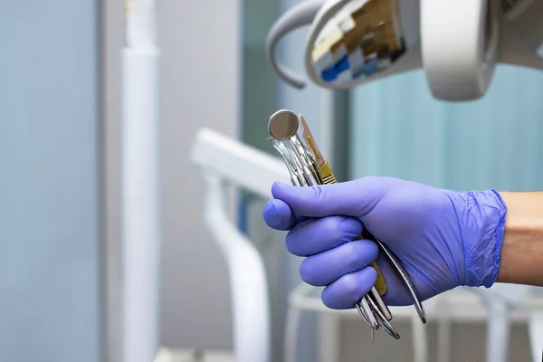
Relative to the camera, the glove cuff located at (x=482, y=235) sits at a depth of 78 centimeters.
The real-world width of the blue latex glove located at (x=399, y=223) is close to 9 centimeters.
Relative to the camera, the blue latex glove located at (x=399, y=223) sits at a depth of 75 centimeters.
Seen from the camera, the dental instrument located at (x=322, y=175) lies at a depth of 70 centimeters.
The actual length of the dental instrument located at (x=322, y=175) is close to 17 centimeters.
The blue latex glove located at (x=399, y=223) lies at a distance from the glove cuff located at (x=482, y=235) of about 7 centimeters.
